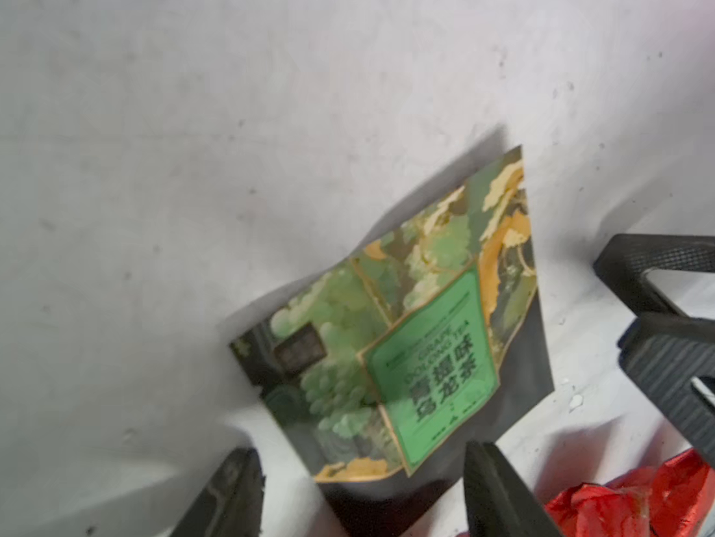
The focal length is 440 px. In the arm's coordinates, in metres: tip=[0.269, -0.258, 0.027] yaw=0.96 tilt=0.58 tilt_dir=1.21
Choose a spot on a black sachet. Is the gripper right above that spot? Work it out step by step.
Black sachet: pixel (401, 362)
Going straight down, the gripper lands at: (329, 433)
Error right in the picture ≈ 0.020 m
Error up in the picture ≈ 0.012 m
Picture right, in the arm's axes = (cos(yaw), sin(yaw)) = (cos(0.96), sin(0.96)) = (0.574, 0.819)
Picture up, in the arm's axes = (-sin(yaw), cos(yaw)) = (-0.819, 0.574)
Move = error right × picture right + error up × picture up = 0.020 × (0.574, 0.819) + 0.012 × (-0.819, 0.574) = (0.002, 0.023) m
Target = tip + move = (0.269, -0.258) + (0.002, 0.023) = (0.271, -0.235) m
Length of the move = √(0.002² + 0.023²) = 0.023 m
Lined up (within 0.02 m)? 0.023 ≥ 0.02, so no
